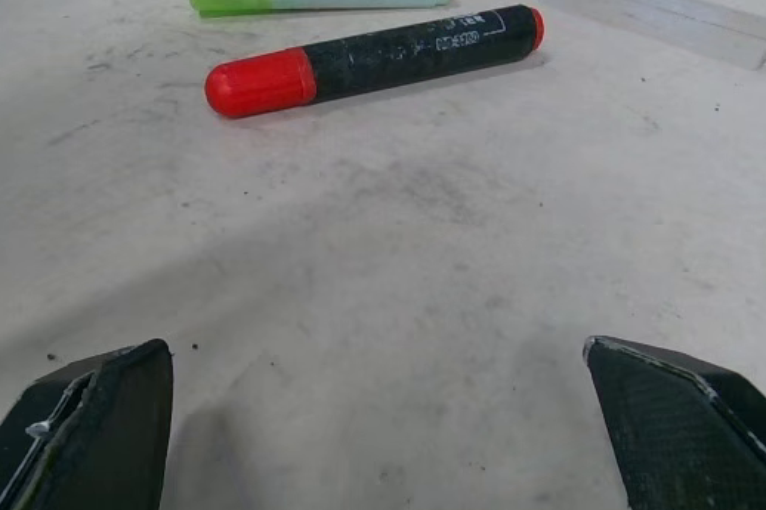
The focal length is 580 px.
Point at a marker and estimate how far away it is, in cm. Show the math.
Location: (429, 51)
Opposite edges: (369, 34), (380, 87)
Span in the image = sqrt((380 - 369)^2 + (87 - 34)^2) = 54 px
Real span ≈ 1.8 cm
Distance = focal length * real span / span in the image = 580 * 1.8 / 54 = 19.3 cm
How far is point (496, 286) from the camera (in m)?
0.128
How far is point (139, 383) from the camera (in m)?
0.083
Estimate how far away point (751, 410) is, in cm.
6.8
